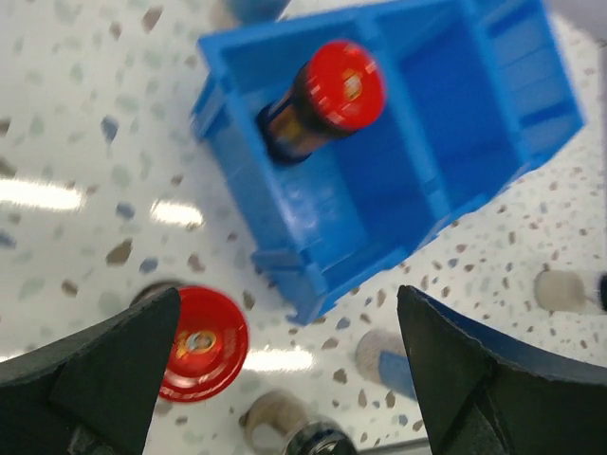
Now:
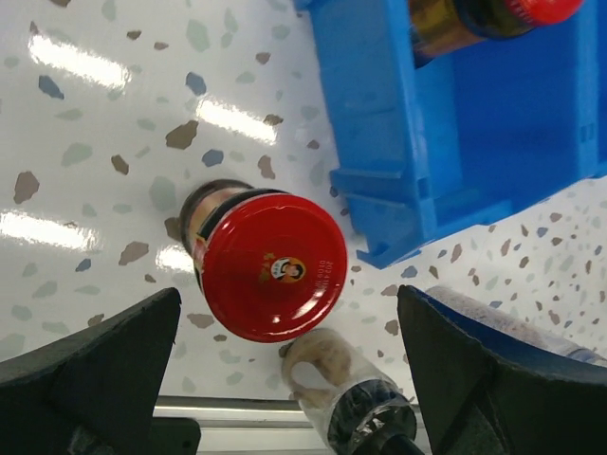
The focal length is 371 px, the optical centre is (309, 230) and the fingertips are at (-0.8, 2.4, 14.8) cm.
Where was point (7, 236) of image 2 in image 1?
out of view
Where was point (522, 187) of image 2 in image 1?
[404, 234]
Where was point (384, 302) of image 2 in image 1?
[326, 356]
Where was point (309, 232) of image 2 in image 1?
[211, 309]
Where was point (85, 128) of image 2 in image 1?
[36, 266]
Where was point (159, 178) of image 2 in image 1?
[105, 292]
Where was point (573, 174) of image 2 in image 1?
[432, 218]
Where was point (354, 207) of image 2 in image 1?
[278, 279]
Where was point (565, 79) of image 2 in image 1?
[402, 152]
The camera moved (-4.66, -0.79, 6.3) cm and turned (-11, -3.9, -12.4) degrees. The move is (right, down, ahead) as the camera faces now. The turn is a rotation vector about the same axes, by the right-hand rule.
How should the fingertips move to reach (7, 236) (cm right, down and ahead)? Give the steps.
In image 1: out of view, so can't triangulate
Depth ≈ 22.8 cm
Right of the camera ≈ -18.9 cm
Down from the camera ≈ 0.4 cm
From the fingertips = (right, down, depth) - fingertips = (-18.9, 0.4, 22.8) - (-0.8, 2.4, 14.8) = (-18.1, -2.0, 8.0) cm
Would closing now pinch that exact spot? no
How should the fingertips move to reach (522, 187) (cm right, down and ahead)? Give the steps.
In image 1: (404, 234)
Lens distortion: small
Corrected for the turn = (404, 234) rotated by (11, 3.9, 12.4) degrees = (437, 186)
Disparity in x = 437 - 522 = -85 px
Pixels from centre = 437 - 309 = 128 px
Depth = (focal length * move right - pixels from centre * move ahead) / disparity = (371 * (-4.66) - 128 * 6.3) / (-85) = (-1728.86 - 806.4) / (-85) = -2535.26 / (-85) = 29.8 cm
Right of the camera = (x - centre x) * depth / focal length = (522 - 309) * 29.8 / 371 = 17.1 cm
Down from the camera = (y - centre y) * depth / focal length = (187 - 230) * 29.8 / 371 = -3.5 cm
From the fingertips = (right, down, depth) - fingertips = (17.1, -3.5, 29.8) - (-0.8, 2.4, 14.8) = (17.9, -5.9, 15.0) cm
Would closing now pinch that exact spot? no
